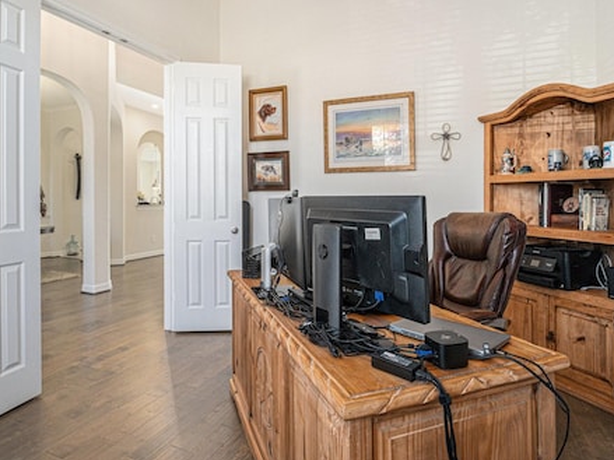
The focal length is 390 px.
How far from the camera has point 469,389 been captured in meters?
0.96

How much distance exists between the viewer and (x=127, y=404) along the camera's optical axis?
2337 millimetres

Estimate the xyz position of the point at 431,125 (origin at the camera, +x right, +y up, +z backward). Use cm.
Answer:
(106, 90, -332)

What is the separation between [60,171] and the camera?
779 cm

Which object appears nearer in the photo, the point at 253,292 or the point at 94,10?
the point at 253,292

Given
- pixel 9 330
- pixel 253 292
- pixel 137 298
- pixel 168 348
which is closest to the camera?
pixel 253 292

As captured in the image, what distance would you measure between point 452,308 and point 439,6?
8.31 ft

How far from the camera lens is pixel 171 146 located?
11.7ft

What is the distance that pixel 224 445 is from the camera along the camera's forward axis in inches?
77.1

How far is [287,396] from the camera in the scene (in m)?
1.35

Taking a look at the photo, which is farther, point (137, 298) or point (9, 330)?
point (137, 298)

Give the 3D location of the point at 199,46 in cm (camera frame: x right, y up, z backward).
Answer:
(-107, 183, -381)

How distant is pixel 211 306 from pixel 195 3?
293 cm

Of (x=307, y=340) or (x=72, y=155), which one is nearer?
(x=307, y=340)

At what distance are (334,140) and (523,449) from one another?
292 centimetres

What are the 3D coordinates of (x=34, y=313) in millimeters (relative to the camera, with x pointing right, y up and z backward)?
(-1616, -491, -2346)

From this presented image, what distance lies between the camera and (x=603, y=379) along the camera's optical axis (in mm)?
2330

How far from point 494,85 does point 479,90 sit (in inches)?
4.5

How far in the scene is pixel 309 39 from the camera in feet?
12.1

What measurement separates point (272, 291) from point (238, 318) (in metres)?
0.60

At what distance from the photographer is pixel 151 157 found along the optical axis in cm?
876

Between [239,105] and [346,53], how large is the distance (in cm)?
110

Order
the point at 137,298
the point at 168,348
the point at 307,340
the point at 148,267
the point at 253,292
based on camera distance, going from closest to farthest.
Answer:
the point at 307,340, the point at 253,292, the point at 168,348, the point at 137,298, the point at 148,267
